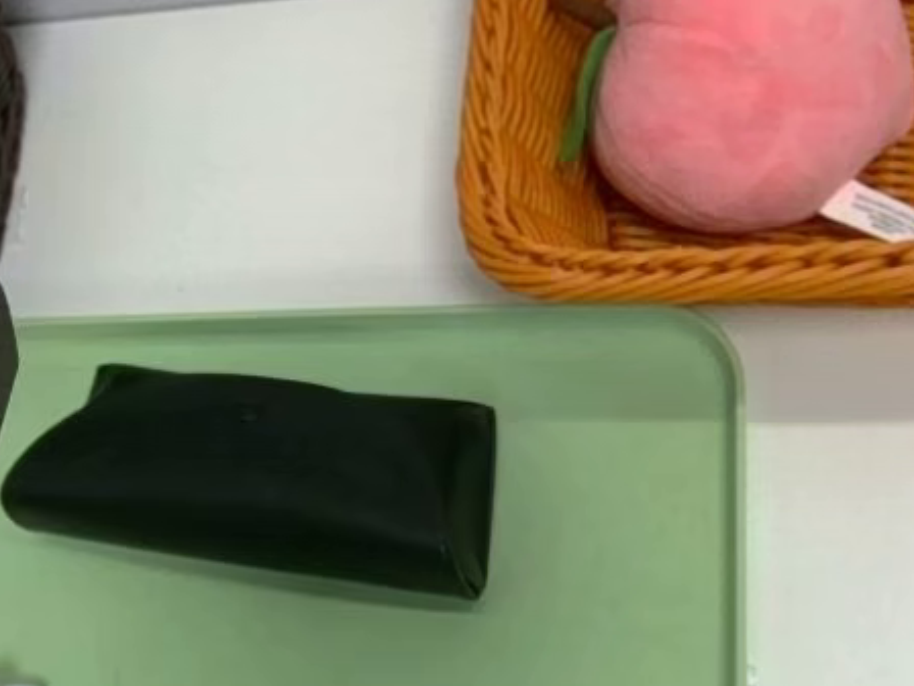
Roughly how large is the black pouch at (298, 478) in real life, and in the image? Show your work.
True size ≈ 17.0 cm
Edge pixels: (31, 446), (493, 503)
Size in pixels = √((493 − 31)² + (503 − 446)²) = 466 px
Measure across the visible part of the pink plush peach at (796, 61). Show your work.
True size ≈ 10.1 cm
Edge pixels: (612, 42), (912, 74)
Size in pixels = √((912 − 612)² + (74 − 42)²) = 302 px
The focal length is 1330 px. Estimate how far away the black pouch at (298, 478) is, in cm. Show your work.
Distance from the camera = focal length × true size / size in pixels = 1330 × 17.0 / 466 = 48.5 cm
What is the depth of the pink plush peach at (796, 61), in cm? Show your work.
Distance from the camera = focal length × true size / size in pixels = 1330 × 10.1 / 302 = 44.5 cm
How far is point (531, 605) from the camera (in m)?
0.453
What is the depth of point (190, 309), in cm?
54.1
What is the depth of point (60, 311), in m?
0.558
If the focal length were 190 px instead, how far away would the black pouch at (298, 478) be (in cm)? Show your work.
Distance from the camera = focal length × true size / size in pixels = 190 × 17.0 / 466 = 6.9 cm
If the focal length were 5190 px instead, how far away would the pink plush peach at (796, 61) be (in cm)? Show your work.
Distance from the camera = focal length × true size / size in pixels = 5190 × 10.1 / 302 = 173.6 cm
